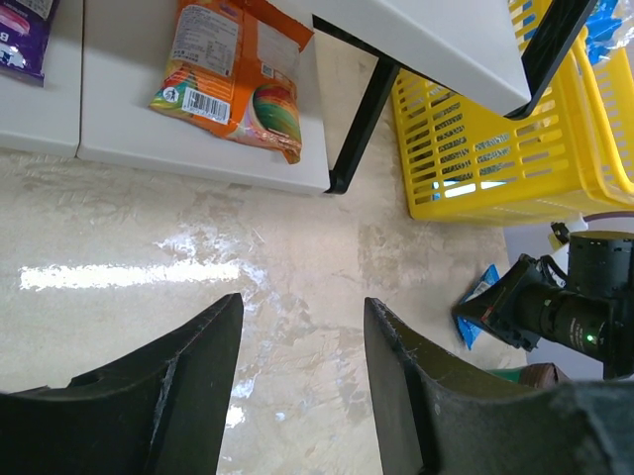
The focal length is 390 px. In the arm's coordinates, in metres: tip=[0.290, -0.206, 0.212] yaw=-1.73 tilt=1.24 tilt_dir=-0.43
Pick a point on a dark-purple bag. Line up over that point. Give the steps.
Dark-purple bag: pixel (34, 17)
Spot straight below the gripper: (150, 331)
Offset right in the image ≈ -0.110 m
Offset up in the image ≈ 0.188 m
Image right, in the arm's axes = (cos(yaw), sin(yaw)) = (cos(-1.73), sin(-1.73)) = (-0.159, -0.987)
Image up, in the arm's axes = (-sin(yaw), cos(yaw)) = (0.987, -0.159)
Move = offset right × image right + offset up × image up = -0.110 × (-0.159, -0.987) + 0.188 × (0.987, -0.159) = (0.203, 0.079) m
New position = tip + move = (0.290, -0.206) + (0.203, 0.079) = (0.493, -0.127) m
Distance to move = √(0.203² + 0.079²) = 0.218 m
Lined up already (within 0.02 m)? 0.218 ≥ 0.02, so no
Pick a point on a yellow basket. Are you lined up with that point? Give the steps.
Yellow basket: pixel (478, 167)
Spot straight below the gripper: (150, 331)
Offset right in the image ≈ 0.297 m
Offset up in the image ≈ 0.188 m
Image right, in the arm's axes = (cos(yaw), sin(yaw)) = (cos(-1.73), sin(-1.73)) = (-0.159, -0.987)
Image up, in the arm's axes = (-sin(yaw), cos(yaw)) = (0.987, -0.159)
Move = offset right × image right + offset up × image up = 0.297 × (-0.159, -0.987) + 0.188 × (0.987, -0.159) = (0.138, -0.323) m
New position = tip + move = (0.290, -0.206) + (0.138, -0.323) = (0.428, -0.529) m
Distance to move = √(0.138² + (-0.323)²) = 0.351 m
Lined up (within 0.02 m)? 0.351 ≥ 0.02, so no
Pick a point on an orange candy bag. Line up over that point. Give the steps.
Orange candy bag: pixel (234, 58)
Spot straight below the gripper: (150, 331)
Offset right in the image ≈ 0.019 m
Offset up in the image ≈ 0.219 m
Image right, in the arm's axes = (cos(yaw), sin(yaw)) = (cos(-1.73), sin(-1.73)) = (-0.159, -0.987)
Image up, in the arm's axes = (-sin(yaw), cos(yaw)) = (0.987, -0.159)
Move = offset right × image right + offset up × image up = 0.019 × (-0.159, -0.987) + 0.219 × (0.987, -0.159) = (0.213, -0.054) m
New position = tip + move = (0.290, -0.206) + (0.213, -0.054) = (0.503, -0.260) m
Distance to move = √(0.213² + (-0.054)²) = 0.220 m
Lined up already (within 0.02 m)? 0.220 ≥ 0.02, so no
